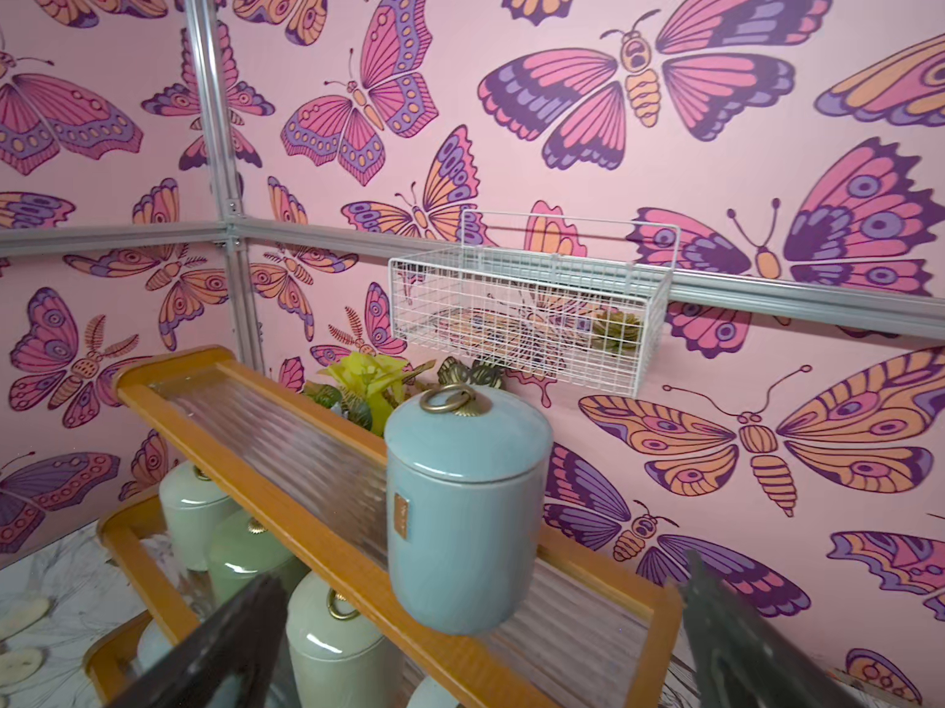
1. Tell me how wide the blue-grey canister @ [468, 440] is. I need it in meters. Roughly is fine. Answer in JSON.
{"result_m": 0.07}
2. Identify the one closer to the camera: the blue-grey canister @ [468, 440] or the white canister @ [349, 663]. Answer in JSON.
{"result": "blue-grey canister"}
